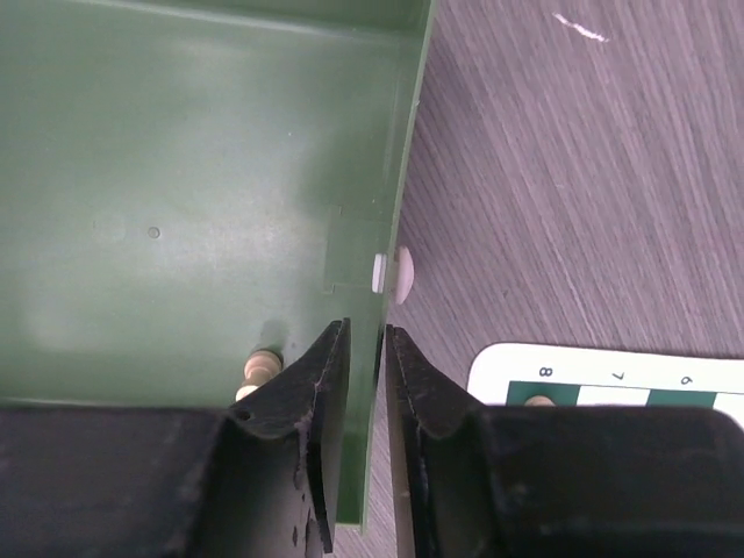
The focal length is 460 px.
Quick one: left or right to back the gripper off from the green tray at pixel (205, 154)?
Right.
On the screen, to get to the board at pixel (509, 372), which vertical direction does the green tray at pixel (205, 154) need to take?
Down.
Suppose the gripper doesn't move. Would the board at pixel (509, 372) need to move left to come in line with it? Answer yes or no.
Yes.
